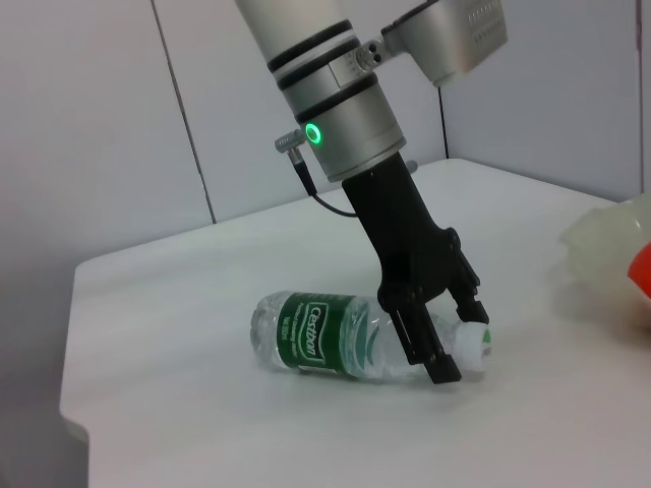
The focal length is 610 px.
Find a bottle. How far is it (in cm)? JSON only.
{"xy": [338, 334], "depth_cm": 42.6}
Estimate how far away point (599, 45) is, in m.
0.659
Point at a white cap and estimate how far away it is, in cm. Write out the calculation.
Position in the image: (473, 341)
Edges: (471, 322), (471, 371)
Span in pixels = 371 - 322 = 49 px
Physical span ≈ 3.2 cm
Distance from the camera = focal length · physical span / span in pixels = 610 · 3.2 / 49 = 39.8 cm
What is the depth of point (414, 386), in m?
0.437
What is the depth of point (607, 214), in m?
0.529
